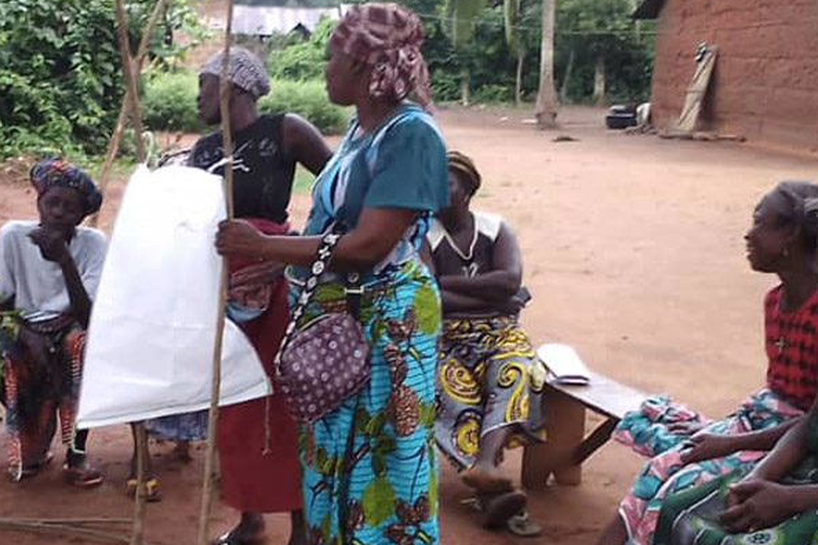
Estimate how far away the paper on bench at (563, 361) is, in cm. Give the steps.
Edge pixels: (537, 348), (590, 383)
Physical size ≈ 24.6 cm
Apparent size = √((590 − 537)² + (383 − 348)²) = 64 px
Focal length ≈ 1210 px
Depth = focal length × physical size / apparent size = 1210 × 24.6 / 64 = 465.1 cm
